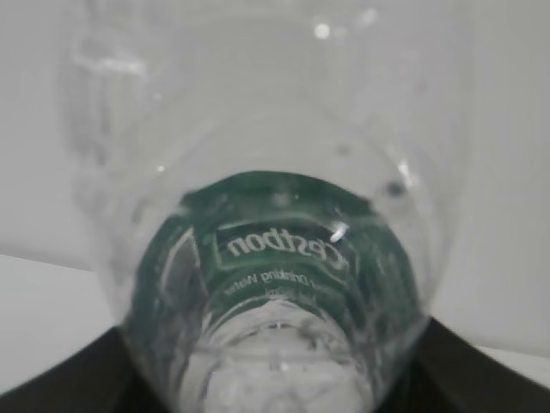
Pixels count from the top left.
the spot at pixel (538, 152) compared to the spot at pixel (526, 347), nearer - The spot at pixel (538, 152)
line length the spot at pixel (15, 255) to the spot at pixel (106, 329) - 0.232 m
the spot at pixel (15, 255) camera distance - 0.597 m
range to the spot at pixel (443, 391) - 0.063 m
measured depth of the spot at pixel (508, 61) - 0.401 m
